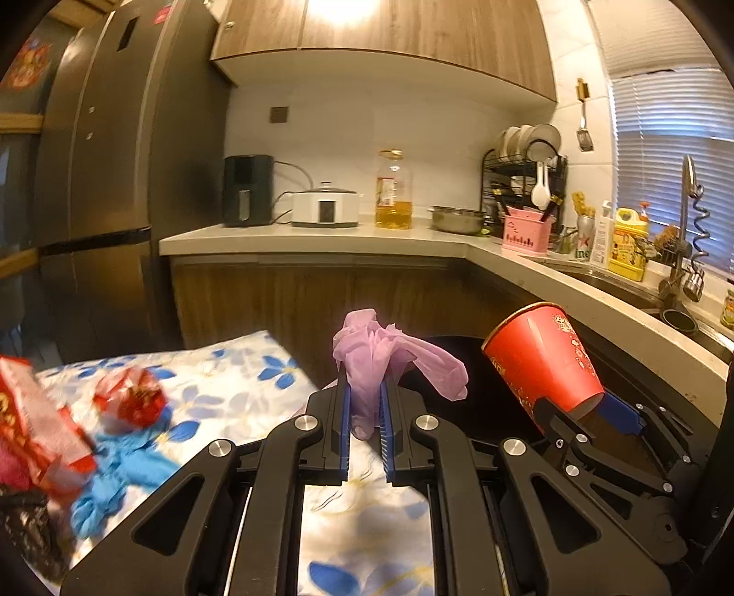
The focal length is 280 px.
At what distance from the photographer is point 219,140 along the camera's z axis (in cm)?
104.8

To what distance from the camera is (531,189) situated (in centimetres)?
94.5

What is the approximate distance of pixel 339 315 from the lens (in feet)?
2.894

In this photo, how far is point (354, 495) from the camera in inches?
8.78

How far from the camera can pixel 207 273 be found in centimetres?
79.2

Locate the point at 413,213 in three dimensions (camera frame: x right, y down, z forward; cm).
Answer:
(23.9, -42.7, 134.2)

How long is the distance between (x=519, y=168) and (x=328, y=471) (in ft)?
4.315

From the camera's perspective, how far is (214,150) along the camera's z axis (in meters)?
1.020

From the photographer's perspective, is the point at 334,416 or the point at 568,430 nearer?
the point at 334,416

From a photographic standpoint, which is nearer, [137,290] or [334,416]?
[334,416]

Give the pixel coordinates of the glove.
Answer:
[395, 362]

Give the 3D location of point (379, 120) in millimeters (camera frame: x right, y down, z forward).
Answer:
(68, -873, 1179)

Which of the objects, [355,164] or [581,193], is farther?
[355,164]

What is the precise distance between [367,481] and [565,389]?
20.7cm

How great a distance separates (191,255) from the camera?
2.512ft

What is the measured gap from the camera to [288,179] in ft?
3.981

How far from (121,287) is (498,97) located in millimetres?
1785

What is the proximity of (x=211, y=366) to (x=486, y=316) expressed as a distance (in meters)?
0.689
